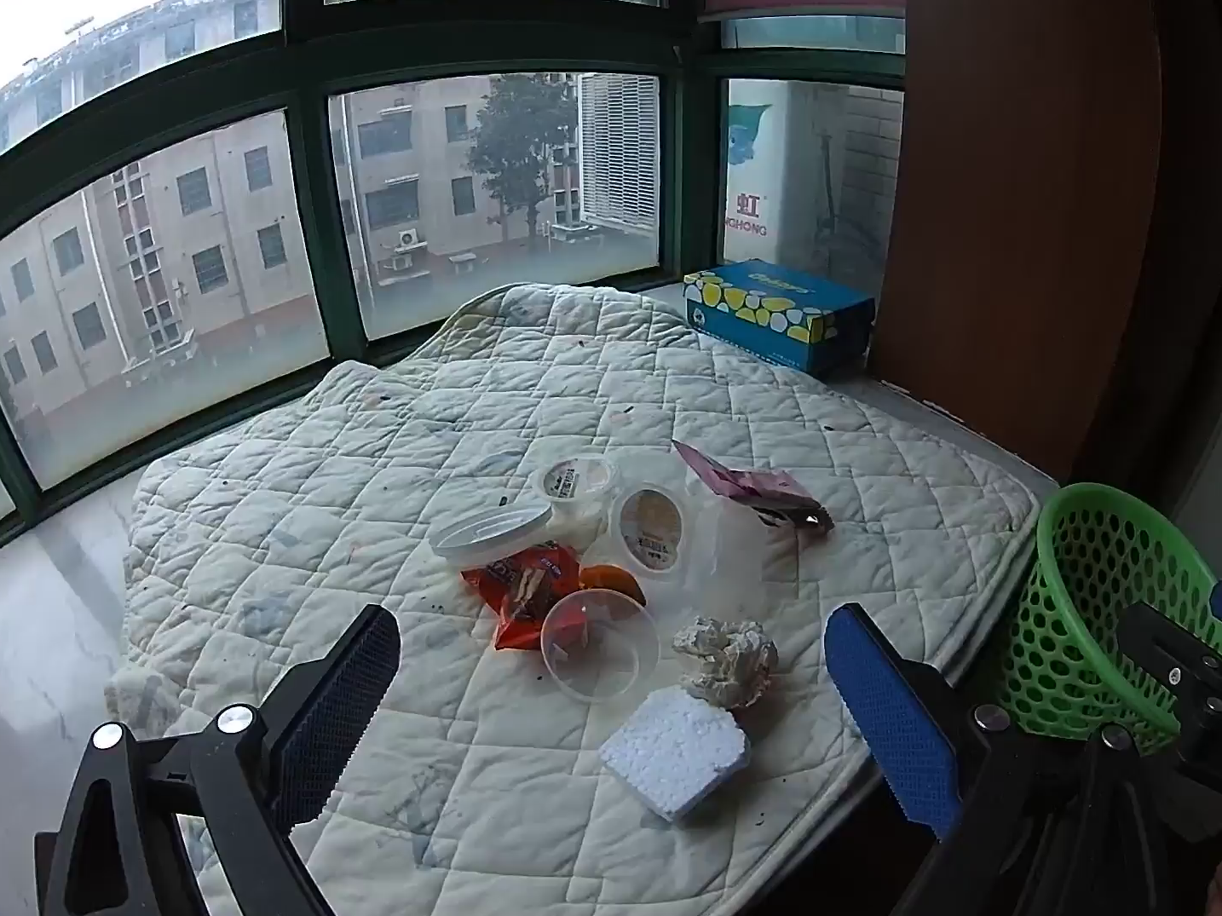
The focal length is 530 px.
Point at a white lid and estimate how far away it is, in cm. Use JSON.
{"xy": [482, 538], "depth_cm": 35.0}
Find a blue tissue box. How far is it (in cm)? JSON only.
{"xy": [795, 319], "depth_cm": 57.0}
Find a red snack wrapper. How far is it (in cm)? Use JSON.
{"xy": [525, 584], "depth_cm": 32.8}
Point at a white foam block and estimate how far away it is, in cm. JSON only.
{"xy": [677, 749], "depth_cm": 23.6}
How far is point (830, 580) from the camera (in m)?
0.354
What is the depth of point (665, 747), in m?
0.238
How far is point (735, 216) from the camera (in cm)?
109.2
